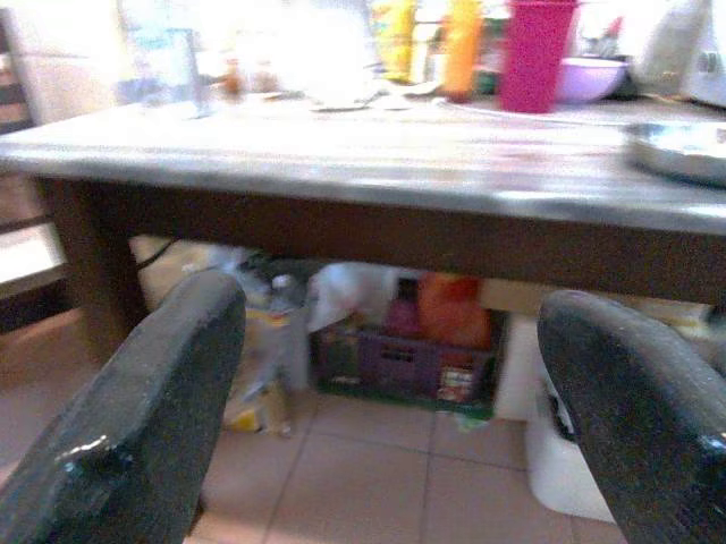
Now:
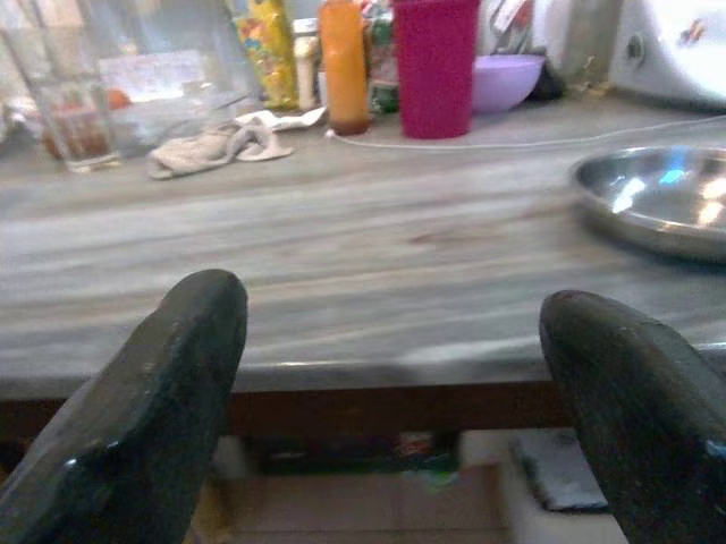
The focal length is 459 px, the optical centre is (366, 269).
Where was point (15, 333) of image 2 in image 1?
[264, 163]
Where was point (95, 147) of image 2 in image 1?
[266, 86]
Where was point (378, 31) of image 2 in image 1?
[488, 25]
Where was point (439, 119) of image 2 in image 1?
[530, 97]
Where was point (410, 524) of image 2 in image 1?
[440, 451]
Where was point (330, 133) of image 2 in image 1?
[438, 100]
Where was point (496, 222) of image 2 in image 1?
[564, 155]
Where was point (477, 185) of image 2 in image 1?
[553, 138]
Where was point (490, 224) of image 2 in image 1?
[560, 155]
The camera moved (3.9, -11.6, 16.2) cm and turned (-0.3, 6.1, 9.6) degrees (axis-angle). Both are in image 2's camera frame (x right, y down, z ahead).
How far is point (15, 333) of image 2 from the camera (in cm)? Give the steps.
Match in image 1: (264, 163)
Lens distortion: small
Corrected for the turn = (264, 163) rotated by (0.3, -6.1, -9.6) degrees = (194, 180)
Disparity in x = 194 - 15 = 179 px
Pixels from centre = 194 - 366 = -172 px
Depth = (focal length * move right - pixels from centre * move ahead) / disparity = (459 * 3.9 - (-172) * 16.2) / 179 = (1790.1 - (-2786.4)) / 179 = 4576.5 / 179 = 25.6 cm
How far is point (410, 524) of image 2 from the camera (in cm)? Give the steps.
Match in image 1: (440, 451)
Lens distortion: small
Corrected for the turn = (440, 451) rotated by (0.3, -6.1, -9.6) degrees = (419, 435)
Disparity in y = 435 - 524 = -89 px
Pixels from centre = 435 - 269 = 166 px
Depth = (focal length * move down - pixels from centre * move ahead) / disparity = (459 * (-11.6) - 166 * 16.2) / (-89) = (-5324.4 - 2689.2) / (-89) = -8013.6 / (-89) = 90.0 cm
